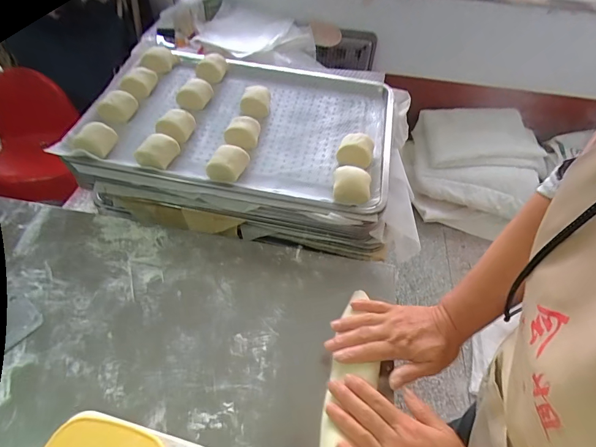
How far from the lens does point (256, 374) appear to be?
0.48 m

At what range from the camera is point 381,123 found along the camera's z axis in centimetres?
69.4

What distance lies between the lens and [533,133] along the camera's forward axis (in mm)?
1721

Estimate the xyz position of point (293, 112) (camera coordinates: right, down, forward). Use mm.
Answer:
(-10, -236, 737)

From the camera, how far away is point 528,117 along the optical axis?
1.72 metres

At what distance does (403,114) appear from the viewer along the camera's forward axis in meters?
0.80

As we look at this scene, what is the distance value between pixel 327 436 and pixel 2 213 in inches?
26.21

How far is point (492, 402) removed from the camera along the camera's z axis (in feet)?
1.28

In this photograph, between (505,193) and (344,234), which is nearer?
(344,234)

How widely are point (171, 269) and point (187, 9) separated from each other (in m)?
1.46

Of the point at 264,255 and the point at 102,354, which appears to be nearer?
the point at 102,354

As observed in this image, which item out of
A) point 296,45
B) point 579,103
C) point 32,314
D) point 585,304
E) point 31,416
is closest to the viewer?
point 585,304

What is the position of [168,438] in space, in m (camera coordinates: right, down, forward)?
(-0.155, 0.257, 0.415)

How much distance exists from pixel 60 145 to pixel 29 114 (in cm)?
117.9

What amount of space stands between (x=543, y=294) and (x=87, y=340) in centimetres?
54.7

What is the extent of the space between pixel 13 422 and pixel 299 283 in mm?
408

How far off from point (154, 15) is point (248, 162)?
144.3 cm

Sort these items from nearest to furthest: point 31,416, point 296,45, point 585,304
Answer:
point 585,304 < point 31,416 < point 296,45

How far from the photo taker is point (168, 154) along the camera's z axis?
614mm

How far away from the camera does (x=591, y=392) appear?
0.498ft

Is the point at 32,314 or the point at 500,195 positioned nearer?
the point at 32,314

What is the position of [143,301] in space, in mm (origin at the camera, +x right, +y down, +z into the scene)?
(-238, 120, 534)

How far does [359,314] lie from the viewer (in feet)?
1.60
